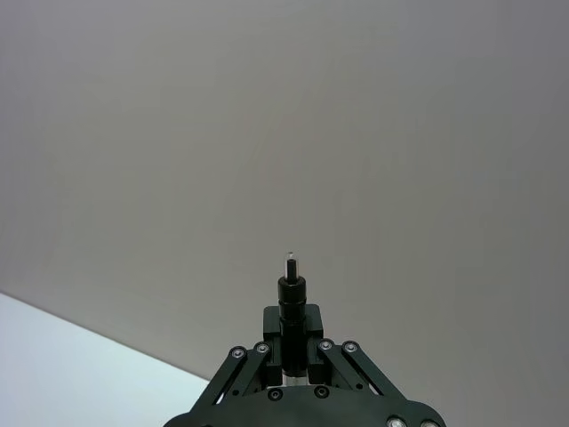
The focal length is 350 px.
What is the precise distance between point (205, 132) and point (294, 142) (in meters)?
0.091

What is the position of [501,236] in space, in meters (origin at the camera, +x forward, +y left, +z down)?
(0.233, -0.147, 0.015)

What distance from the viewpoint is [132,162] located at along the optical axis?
379mm

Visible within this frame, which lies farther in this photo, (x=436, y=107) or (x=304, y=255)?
(x=304, y=255)

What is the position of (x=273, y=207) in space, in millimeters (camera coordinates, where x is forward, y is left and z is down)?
(315, 8, -6)

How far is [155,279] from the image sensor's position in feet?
1.386

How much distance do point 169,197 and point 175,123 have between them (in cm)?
8.0

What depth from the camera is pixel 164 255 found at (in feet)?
1.317

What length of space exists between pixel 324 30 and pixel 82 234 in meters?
0.394

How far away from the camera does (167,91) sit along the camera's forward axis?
33.1cm

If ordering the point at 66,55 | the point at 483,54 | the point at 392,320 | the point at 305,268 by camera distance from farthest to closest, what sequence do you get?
1. the point at 66,55
2. the point at 305,268
3. the point at 392,320
4. the point at 483,54

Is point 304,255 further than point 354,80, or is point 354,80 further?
point 304,255

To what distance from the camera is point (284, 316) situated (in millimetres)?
142

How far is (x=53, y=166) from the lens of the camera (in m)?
0.445

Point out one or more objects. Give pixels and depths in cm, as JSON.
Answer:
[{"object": "black pen", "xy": [292, 307], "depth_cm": 14.1}]

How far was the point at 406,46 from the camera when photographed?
22.8 centimetres

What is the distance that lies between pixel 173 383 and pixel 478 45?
0.440m

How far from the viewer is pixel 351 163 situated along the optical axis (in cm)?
26.9
